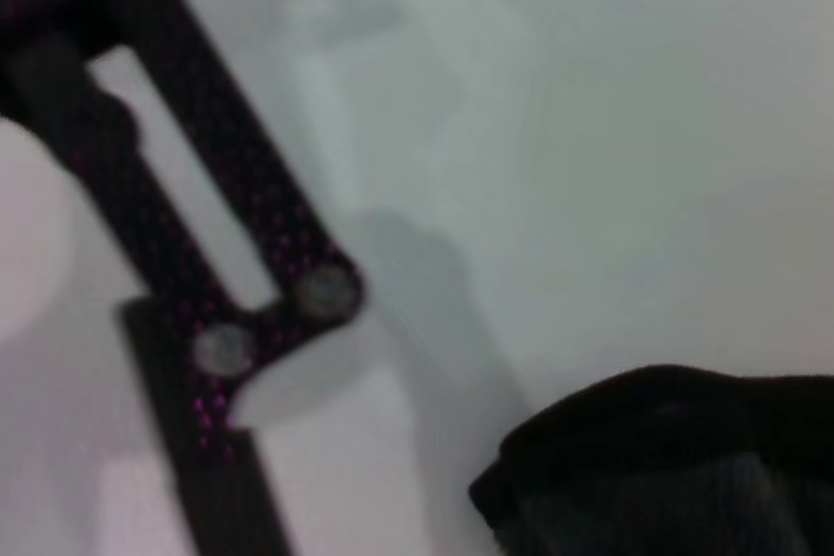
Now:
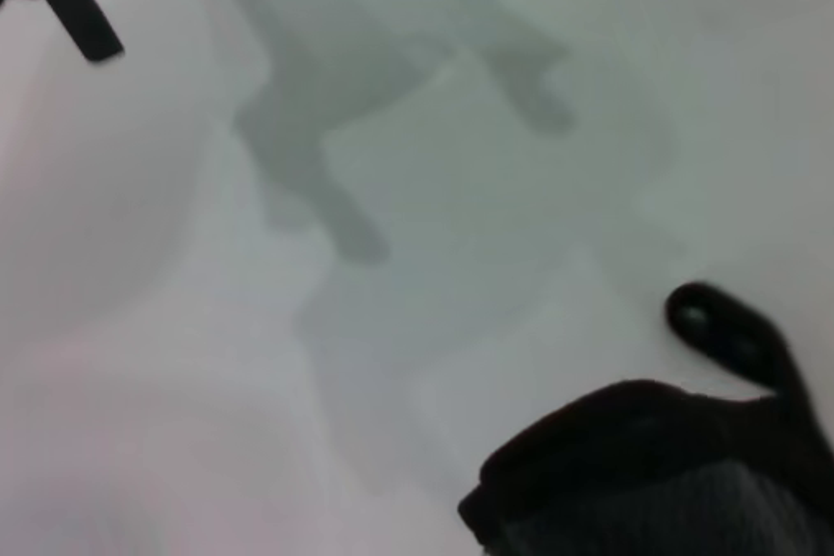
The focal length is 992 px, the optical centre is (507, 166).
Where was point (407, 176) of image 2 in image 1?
[382, 474]
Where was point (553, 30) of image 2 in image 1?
[650, 242]
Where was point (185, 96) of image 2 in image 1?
[38, 201]
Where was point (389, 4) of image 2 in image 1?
[402, 111]
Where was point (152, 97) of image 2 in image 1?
out of view
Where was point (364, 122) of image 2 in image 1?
[329, 341]
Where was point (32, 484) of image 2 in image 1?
out of view
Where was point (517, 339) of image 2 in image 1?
out of view
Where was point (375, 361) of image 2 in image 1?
out of view
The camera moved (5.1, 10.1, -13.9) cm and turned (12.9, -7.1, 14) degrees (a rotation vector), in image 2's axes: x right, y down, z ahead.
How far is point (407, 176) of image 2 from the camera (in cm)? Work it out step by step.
Same point in image 1: (382, 474)
Lens distortion: small
Corrected for the turn = (382, 474) rotated by (-12.9, 7.1, -14) degrees = (613, 747)
Parallax in y = 747 - 176 = 571 px
Pixels from centre = 747 - 166 = 581 px
Depth = (focal length · move down - pixels from centre · move ahead) / parallax = (992 · 10.1 - 581 · (-13.9)) / 571 = (10019.2 - (-8075.9)) / 571 = 18095.1 / 571 = 31.7 cm
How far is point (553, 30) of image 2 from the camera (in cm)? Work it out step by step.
Same point in image 1: (650, 242)
Lens distortion: small
Corrected for the turn = (650, 242) rotated by (-12.9, 7.1, -14) degrees = (830, 422)
Parallax in y = 422 - 30 = 392 px
Pixels from centre = 422 - 166 = 256 px
Depth = (focal length · move down - pixels from centre · move ahead) / parallax = (992 · 10.1 - 256 · (-13.9)) / 392 = (10019.2 - (-3558.4)) / 392 = 13577.6 / 392 = 34.6 cm
